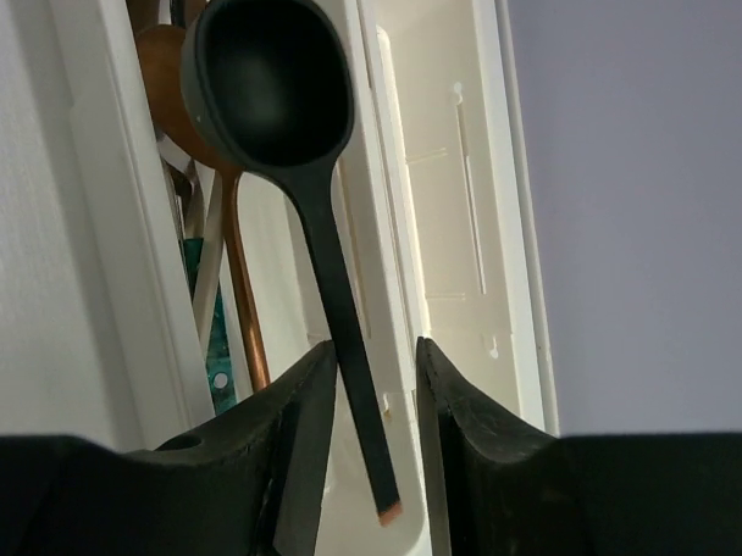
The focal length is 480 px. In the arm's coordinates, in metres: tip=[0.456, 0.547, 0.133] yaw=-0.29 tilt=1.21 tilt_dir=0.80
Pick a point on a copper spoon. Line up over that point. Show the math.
Copper spoon: at (159, 45)
Where the gripper would land: (231, 347)
Gap right in the image ≈ -0.051 m
Gap up in the image ≈ 0.092 m
Image right, in the arm's axes = (cos(yaw), sin(yaw)) = (cos(-0.29), sin(-0.29)) = (0.958, -0.286)
Image up, in the arm's axes = (-sin(yaw), cos(yaw)) = (0.286, 0.958)
Move = gap right × image right + gap up × image up = -0.051 × (0.958, -0.286) + 0.092 × (0.286, 0.958) = (-0.023, 0.103) m
New position = tip + move = (0.456, 0.547) + (-0.023, 0.103) = (0.433, 0.650) m
Length of the move = √((-0.023)² + 0.103²) = 0.106 m
Lined up before the move (within 0.02 m)? 0.106 ≥ 0.02, so no
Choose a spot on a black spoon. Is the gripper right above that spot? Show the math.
Black spoon: at (266, 88)
Where the gripper would land: (231, 347)
Gap right in the image ≈ -0.043 m (measured in the arm's xy plane; from this camera angle, the point appears right of the landing spot)
Gap up in the image ≈ 0.067 m
Image right, in the arm's axes = (cos(yaw), sin(yaw)) = (cos(-0.29), sin(-0.29)) = (0.958, -0.286)
Image up, in the arm's axes = (-sin(yaw), cos(yaw)) = (0.286, 0.958)
Move = gap right × image right + gap up × image up = -0.043 × (0.958, -0.286) + 0.067 × (0.286, 0.958) = (-0.022, 0.076) m
New position = tip + move = (0.456, 0.547) + (-0.022, 0.076) = (0.434, 0.623) m
Length of the move = √((-0.022)² + 0.076²) = 0.079 m
Lined up (within 0.02 m)? 0.079 ≥ 0.02, so no
